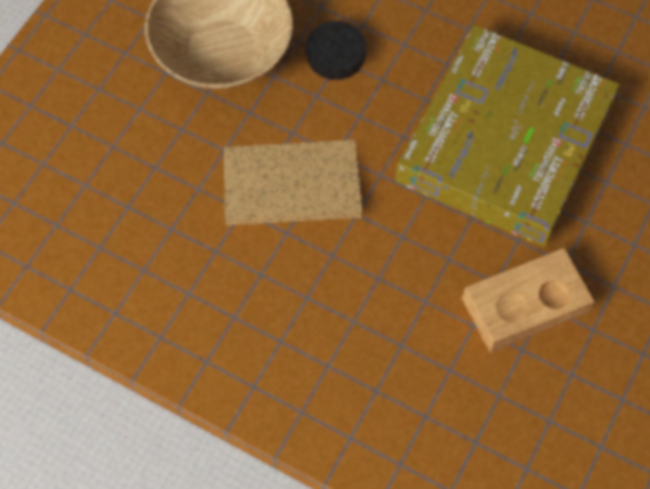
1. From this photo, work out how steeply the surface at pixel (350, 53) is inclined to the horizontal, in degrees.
1
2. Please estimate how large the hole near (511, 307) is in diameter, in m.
0.03
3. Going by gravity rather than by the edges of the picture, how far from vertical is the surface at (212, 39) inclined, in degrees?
90
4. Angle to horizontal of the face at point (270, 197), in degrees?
10
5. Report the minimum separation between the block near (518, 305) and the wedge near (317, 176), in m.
0.11
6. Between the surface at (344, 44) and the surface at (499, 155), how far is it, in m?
0.19
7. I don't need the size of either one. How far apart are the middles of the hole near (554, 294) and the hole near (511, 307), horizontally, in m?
0.04
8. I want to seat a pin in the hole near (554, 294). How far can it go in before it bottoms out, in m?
0.01
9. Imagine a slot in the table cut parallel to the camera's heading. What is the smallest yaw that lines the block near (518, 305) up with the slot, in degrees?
67
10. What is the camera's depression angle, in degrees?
65
